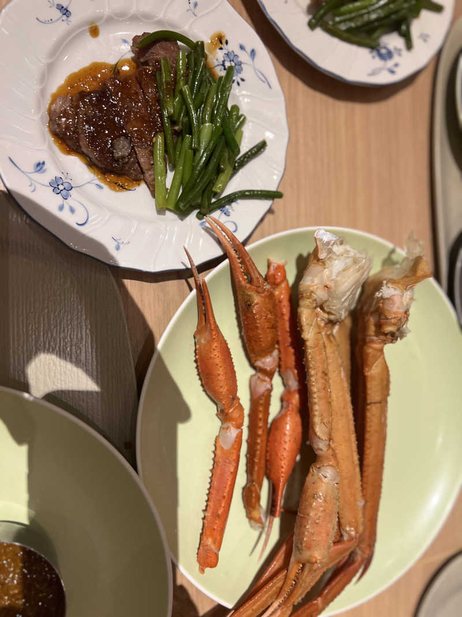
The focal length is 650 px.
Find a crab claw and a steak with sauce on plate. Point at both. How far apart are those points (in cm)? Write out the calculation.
Crab claw: pixel (257, 355), depth: about 43.9 cm
Steak with sauce on plate: pixel (117, 117), depth: about 41.8 cm
Offset in the image plane: about 17.8 cm
Depth offset = 43.9 - 41.8 = 2.1 cm
Distance = sqrt(offset in the image plane^2 + depth offset^2) = sqrt(17.8^2 + 2.1^2) = 17.9 cm
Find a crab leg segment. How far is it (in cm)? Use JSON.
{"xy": [376, 371], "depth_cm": 45.2}
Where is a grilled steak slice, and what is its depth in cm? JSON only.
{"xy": [135, 121], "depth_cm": 41.7}
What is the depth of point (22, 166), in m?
0.388
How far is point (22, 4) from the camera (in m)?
0.385
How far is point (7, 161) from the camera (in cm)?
38.3
